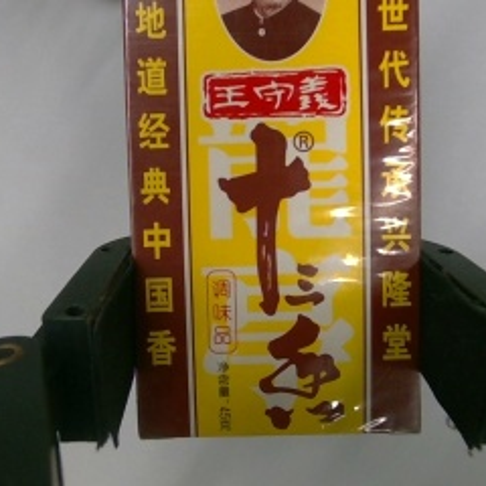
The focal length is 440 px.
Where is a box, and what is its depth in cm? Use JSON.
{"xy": [274, 82], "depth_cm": 7.9}
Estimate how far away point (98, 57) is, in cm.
19.8
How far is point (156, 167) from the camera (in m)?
0.080
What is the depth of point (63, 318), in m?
0.063
